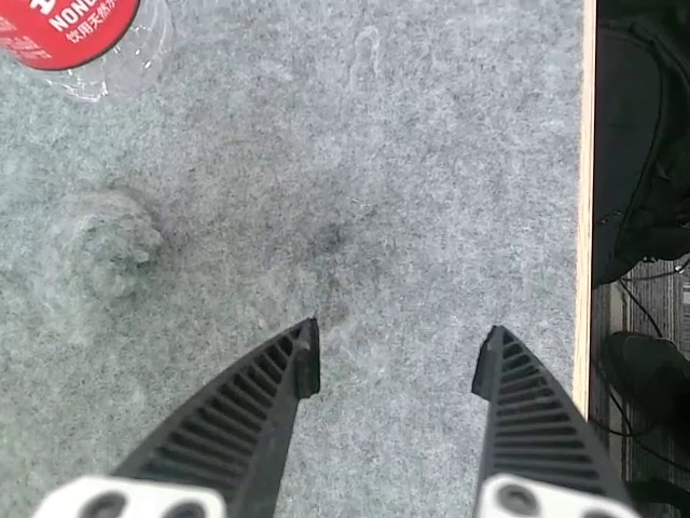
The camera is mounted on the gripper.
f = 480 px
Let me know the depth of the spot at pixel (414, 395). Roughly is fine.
I'd estimate 20 cm.
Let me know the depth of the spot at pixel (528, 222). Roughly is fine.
I'd estimate 21 cm.
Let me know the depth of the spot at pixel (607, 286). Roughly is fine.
I'd estimate 90 cm.
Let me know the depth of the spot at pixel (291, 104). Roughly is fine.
I'd estimate 22 cm.
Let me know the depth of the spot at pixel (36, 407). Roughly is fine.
I'd estimate 21 cm.
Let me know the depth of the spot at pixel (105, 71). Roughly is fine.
I'd estimate 20 cm.
